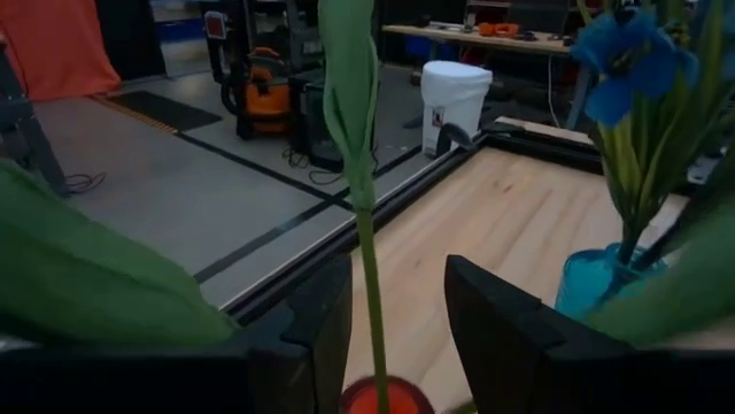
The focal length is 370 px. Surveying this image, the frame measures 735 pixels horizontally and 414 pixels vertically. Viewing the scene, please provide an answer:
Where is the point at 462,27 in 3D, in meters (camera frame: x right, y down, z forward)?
(0.724, -1.436, 2.900)

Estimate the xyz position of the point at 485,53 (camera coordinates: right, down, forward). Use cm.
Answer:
(95.0, -129.1, 304.8)

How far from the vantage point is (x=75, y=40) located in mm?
3348

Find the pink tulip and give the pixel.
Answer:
(363, 230)

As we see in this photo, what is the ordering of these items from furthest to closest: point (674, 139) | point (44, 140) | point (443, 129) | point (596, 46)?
1. point (44, 140)
2. point (443, 129)
3. point (674, 139)
4. point (596, 46)

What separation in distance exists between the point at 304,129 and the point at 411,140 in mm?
856

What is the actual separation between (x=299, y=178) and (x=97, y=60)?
2.796 m

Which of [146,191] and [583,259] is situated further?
[146,191]

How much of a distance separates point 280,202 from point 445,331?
6.097 ft

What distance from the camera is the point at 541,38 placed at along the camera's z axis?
99.74 inches

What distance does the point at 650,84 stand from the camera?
12.4cm

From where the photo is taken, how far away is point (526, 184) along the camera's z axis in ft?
1.725

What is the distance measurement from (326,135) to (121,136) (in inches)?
66.01

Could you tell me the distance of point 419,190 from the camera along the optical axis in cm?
49.3

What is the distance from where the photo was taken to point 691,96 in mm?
143

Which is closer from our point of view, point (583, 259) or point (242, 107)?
point (583, 259)

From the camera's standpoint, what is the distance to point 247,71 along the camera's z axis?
8.912ft

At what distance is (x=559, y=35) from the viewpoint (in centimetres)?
275.1
